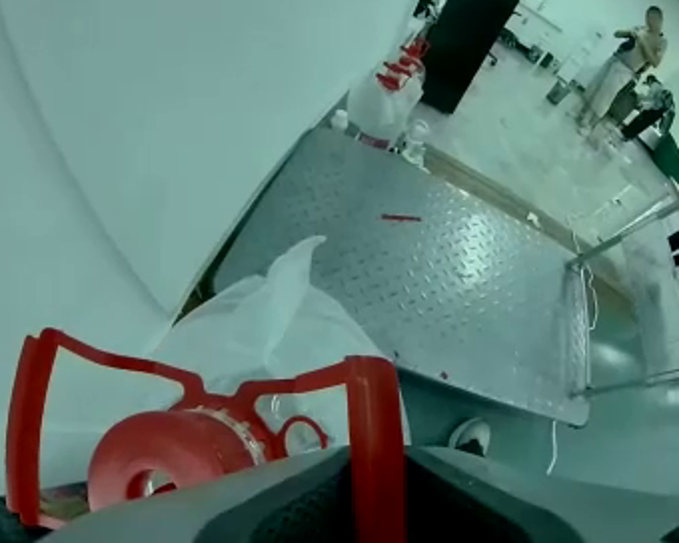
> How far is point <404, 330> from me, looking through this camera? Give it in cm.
68.9 cm
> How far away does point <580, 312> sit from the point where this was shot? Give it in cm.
83.9 cm
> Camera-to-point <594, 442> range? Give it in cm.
82.6 cm
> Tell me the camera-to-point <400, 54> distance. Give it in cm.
142.0 cm
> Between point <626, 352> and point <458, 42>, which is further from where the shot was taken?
Point <458, 42>
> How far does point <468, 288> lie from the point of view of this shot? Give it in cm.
77.8 cm
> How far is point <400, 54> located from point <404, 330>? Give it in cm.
149.9 cm
